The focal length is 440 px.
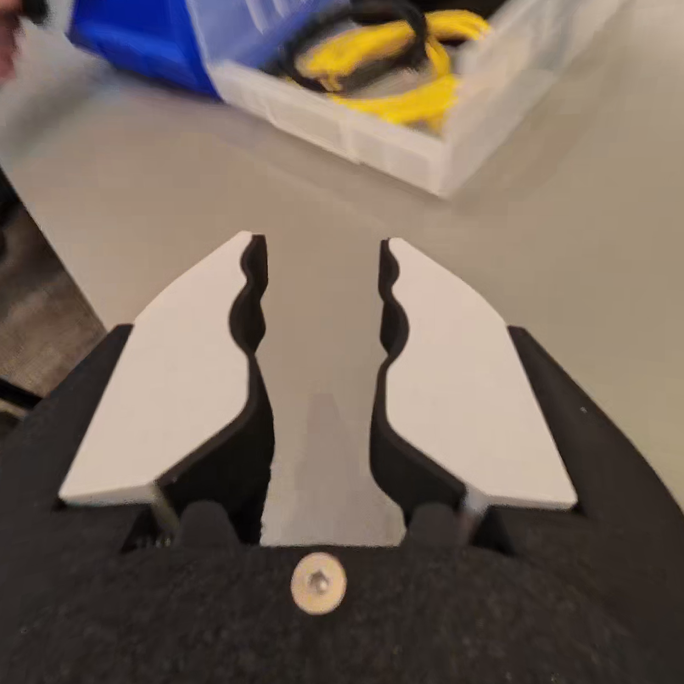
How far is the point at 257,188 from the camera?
11.98 inches

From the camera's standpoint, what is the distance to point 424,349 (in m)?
0.088

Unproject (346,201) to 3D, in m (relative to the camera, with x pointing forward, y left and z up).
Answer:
(0.284, -0.002, 0.096)

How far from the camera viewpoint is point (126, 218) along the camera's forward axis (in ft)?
1.040

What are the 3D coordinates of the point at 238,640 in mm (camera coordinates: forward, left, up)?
(50, 11, -29)

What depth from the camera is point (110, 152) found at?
35.6 cm

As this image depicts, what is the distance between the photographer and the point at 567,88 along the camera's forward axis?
0.288m

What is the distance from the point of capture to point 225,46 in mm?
297

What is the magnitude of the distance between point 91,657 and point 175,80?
0.418 metres

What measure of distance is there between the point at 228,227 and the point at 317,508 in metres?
0.186

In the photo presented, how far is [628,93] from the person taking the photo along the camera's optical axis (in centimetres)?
27.6

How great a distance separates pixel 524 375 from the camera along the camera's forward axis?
84 millimetres

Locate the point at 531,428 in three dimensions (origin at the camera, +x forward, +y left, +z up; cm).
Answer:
(7.5, -3.0, -1.3)

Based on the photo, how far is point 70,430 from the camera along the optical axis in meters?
0.071

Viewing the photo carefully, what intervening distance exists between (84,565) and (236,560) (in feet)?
0.064
